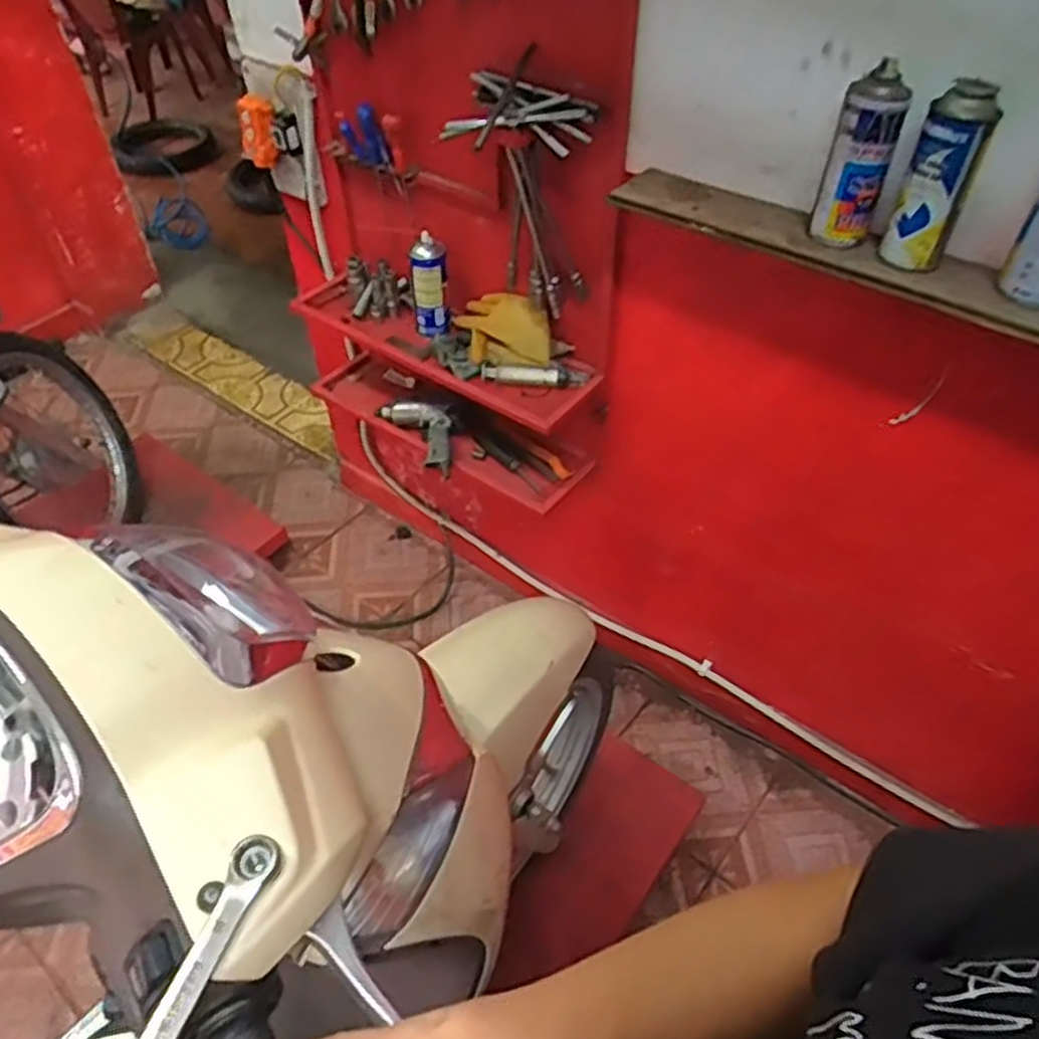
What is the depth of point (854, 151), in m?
0.84
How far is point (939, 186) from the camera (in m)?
0.80
